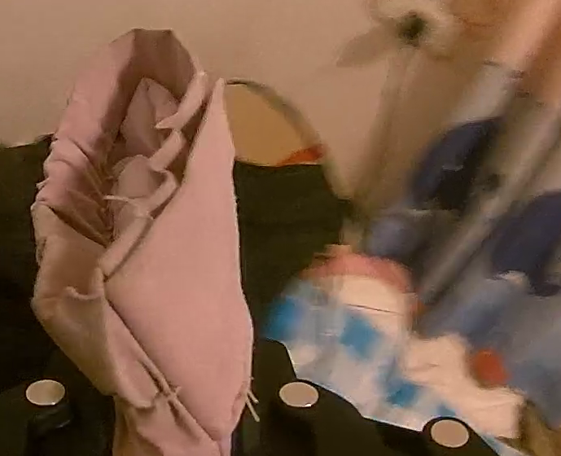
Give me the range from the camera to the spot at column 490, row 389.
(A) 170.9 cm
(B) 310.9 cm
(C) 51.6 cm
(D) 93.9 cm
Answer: D
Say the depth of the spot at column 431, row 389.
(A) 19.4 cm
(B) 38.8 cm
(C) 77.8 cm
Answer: C
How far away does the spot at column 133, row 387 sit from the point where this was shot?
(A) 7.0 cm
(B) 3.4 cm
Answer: A
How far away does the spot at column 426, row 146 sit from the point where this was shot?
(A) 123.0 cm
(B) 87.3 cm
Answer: B
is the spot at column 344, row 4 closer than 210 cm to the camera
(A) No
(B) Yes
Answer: B
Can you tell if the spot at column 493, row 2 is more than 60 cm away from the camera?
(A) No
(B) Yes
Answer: B
